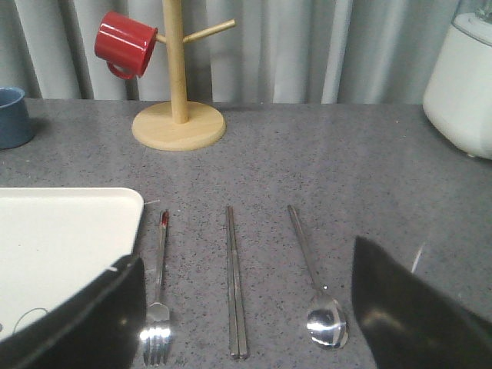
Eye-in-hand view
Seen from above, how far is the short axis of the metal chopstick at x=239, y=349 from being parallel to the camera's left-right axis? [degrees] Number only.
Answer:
7
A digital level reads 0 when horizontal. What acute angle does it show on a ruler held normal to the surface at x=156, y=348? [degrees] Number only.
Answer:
87
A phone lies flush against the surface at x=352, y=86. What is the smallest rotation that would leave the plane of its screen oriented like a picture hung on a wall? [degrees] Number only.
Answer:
4
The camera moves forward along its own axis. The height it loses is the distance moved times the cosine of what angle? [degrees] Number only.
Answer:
52
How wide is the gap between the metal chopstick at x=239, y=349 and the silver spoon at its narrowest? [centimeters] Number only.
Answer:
5.5
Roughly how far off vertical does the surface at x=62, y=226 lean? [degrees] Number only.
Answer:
90
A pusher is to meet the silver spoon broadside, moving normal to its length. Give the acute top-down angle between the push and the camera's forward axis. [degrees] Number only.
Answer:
87
